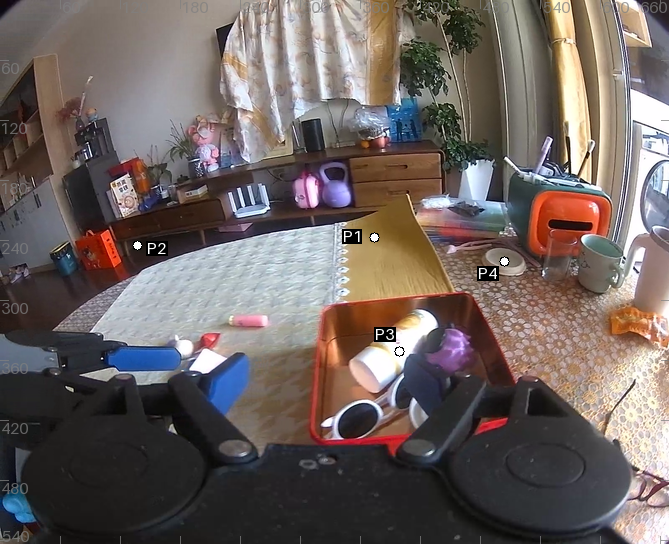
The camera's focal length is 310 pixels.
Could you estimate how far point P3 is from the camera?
31 cm
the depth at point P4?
49 cm
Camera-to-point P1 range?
65 cm
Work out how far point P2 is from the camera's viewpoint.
232 cm
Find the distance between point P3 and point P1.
38 cm
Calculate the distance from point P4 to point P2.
271 cm
